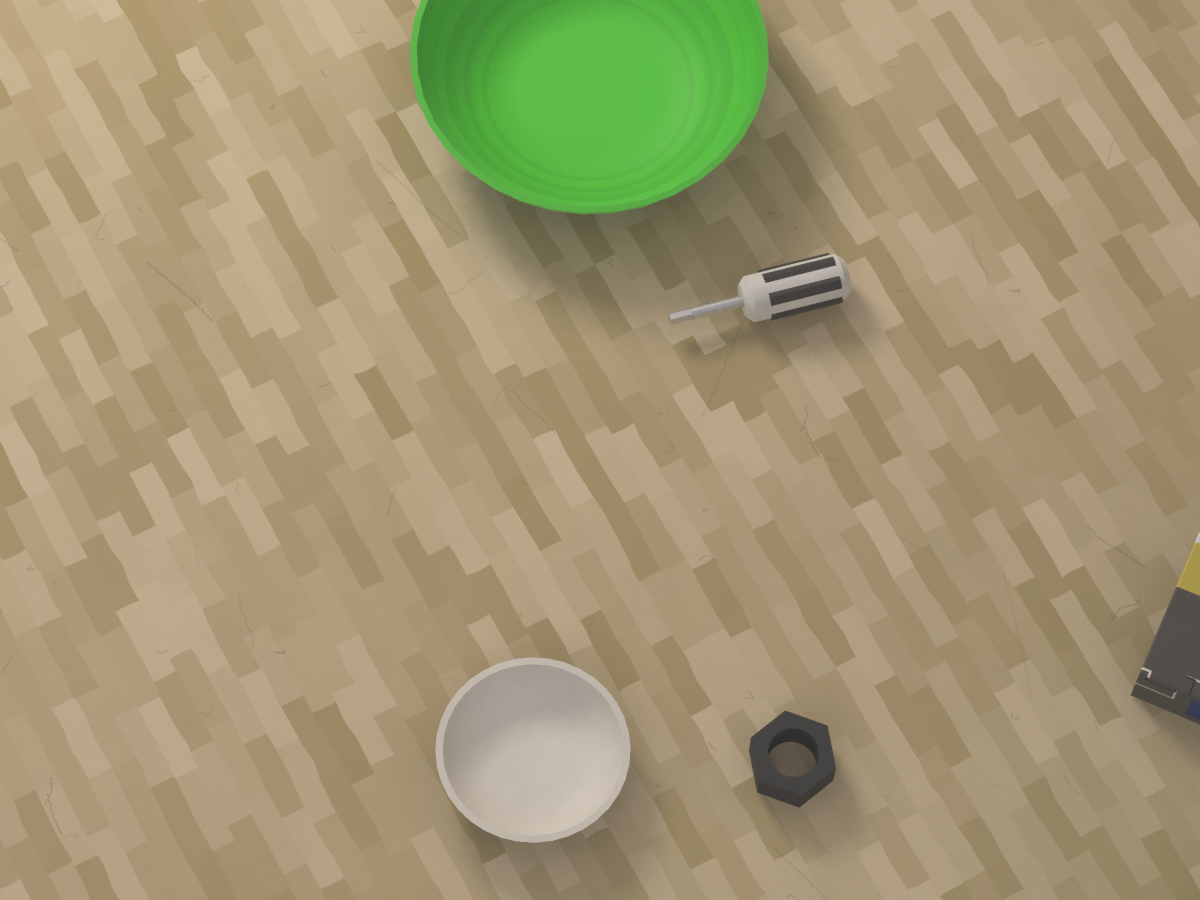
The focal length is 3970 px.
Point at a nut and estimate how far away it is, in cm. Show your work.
Pixel: (804, 736)
Edges: (750, 744), (834, 774)
Size in the image = sqrt((834 - 750)**2 + (774 - 744)**2) = 89 px
True size ~ 3.7 cm
Distance = focal length * true size / size in the image = 3970 * 3.7 / 89 = 165.0 cm
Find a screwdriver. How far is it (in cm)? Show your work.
Pixel: (782, 291)
Edges: (669, 319), (848, 274)
Size in the image = sqrt((848 - 669)**2 + (319 - 274)**2) = 185 px
True size ~ 7.9 cm
Distance = focal length * true size / size in the image = 3970 * 7.9 / 185 = 169.5 cm
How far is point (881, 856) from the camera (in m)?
1.624
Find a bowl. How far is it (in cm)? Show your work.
Pixel: (589, 93)
Edges: (420, 107), (758, 107)
Size in the image = 758 - 420 = 338 px
True size ~ 14.6 cm
Distance = focal length * true size / size in the image = 3970 * 14.6 / 338 = 171.5 cm
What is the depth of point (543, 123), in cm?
175.0
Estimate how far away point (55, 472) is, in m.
1.686
